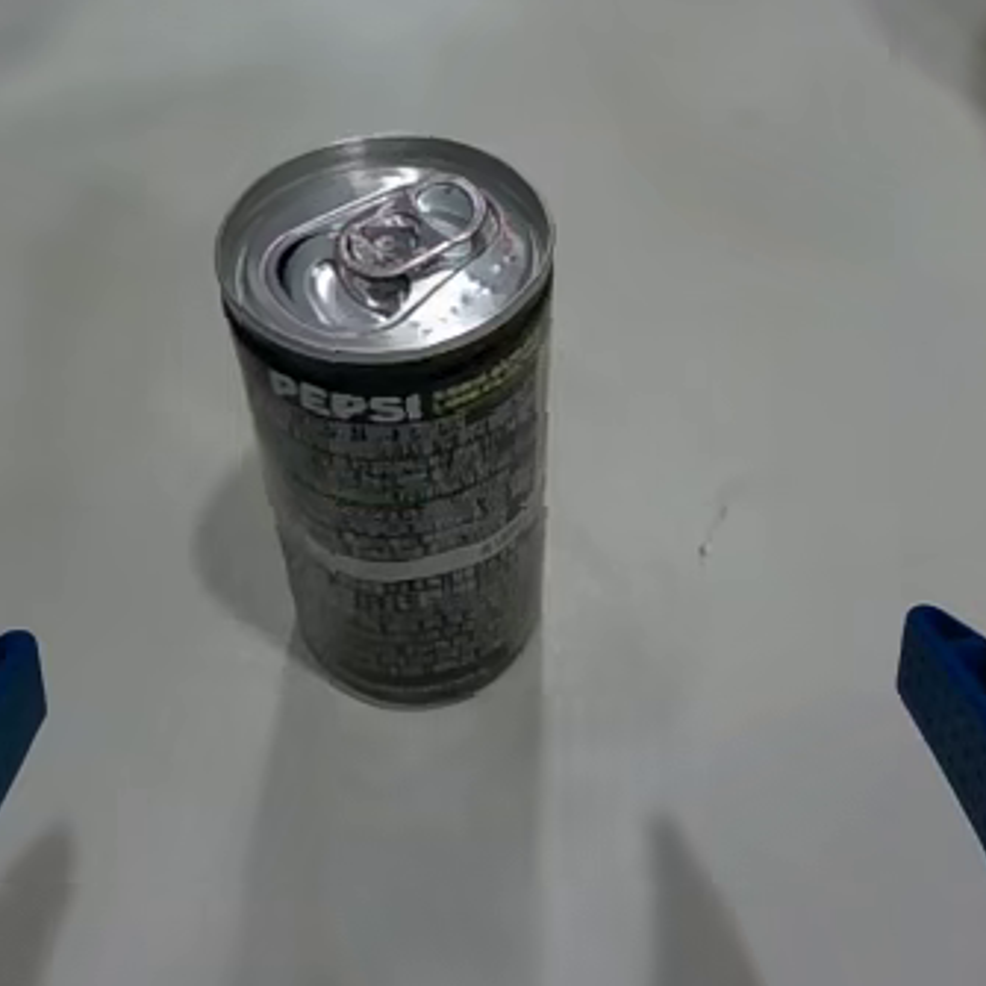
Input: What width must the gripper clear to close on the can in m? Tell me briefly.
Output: My estimate is 0.048 m.
